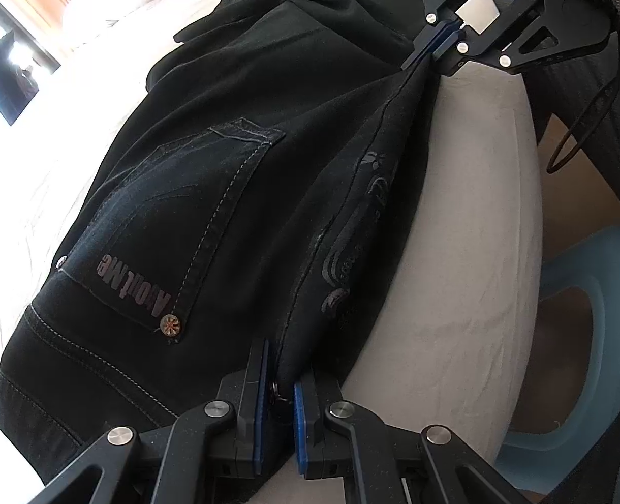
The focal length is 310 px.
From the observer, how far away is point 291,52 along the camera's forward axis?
166mm

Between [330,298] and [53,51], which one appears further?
[53,51]

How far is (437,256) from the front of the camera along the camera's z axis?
115 millimetres

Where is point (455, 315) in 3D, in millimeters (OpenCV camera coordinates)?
(52, 22, 102)

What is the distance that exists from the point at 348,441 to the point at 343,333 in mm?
47

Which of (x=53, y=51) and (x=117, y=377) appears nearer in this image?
(x=117, y=377)

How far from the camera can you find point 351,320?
0.369 ft

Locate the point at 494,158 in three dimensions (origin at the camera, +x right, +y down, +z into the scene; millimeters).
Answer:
(91, -46, 130)

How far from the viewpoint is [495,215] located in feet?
0.38

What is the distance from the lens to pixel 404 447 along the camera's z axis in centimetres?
6.5

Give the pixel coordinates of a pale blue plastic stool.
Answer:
(599,317)

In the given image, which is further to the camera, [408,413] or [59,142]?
[59,142]

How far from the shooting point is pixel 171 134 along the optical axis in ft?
0.52

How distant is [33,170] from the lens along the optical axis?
288 millimetres

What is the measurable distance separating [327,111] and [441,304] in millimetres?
103

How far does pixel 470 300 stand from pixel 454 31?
135 mm

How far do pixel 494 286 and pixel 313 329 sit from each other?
70 millimetres

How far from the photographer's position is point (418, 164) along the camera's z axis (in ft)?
0.46
